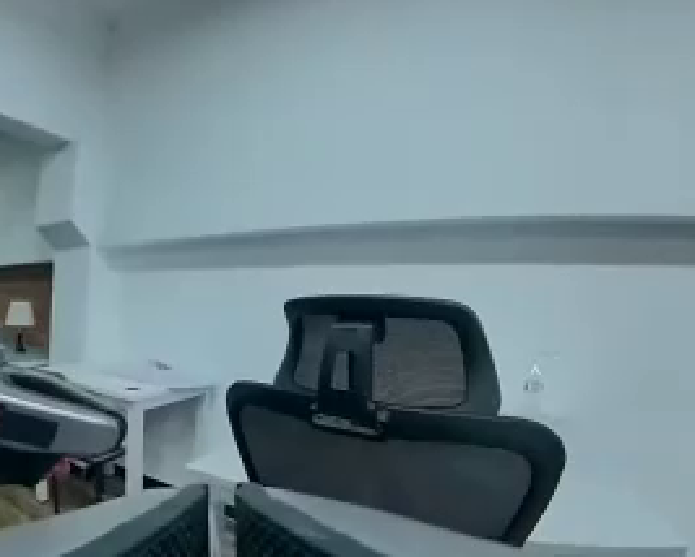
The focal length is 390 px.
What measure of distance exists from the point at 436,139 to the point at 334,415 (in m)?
1.314

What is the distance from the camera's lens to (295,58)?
5.586ft

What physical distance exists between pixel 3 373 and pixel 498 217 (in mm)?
1535

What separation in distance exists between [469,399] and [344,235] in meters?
1.227

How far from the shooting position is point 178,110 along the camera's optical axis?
1852 millimetres

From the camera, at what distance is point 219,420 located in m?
1.801

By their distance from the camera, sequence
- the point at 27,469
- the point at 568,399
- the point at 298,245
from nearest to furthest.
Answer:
the point at 27,469 < the point at 568,399 < the point at 298,245

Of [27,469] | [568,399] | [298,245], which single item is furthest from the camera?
[298,245]

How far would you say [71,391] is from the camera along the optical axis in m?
0.226

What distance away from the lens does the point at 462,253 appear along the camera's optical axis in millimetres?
1563

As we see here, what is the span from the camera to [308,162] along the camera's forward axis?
1.664 m

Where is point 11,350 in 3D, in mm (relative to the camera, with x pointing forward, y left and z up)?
(2003, 2244, -504)

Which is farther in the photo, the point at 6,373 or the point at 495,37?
the point at 495,37

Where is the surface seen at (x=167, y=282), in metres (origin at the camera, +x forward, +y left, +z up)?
(1.912, 0.932, -0.019)

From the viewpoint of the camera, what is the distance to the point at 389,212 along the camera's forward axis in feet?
5.167

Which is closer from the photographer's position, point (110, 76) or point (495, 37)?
point (495, 37)

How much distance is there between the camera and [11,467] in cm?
16.8

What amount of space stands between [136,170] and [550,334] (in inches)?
82.44

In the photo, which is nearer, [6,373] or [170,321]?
[6,373]

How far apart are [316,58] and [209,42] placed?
644 millimetres

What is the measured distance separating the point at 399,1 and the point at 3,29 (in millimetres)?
2014

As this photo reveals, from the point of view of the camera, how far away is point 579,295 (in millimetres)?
1439

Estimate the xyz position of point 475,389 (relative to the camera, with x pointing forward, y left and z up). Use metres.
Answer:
(0.530, -0.173, -0.144)
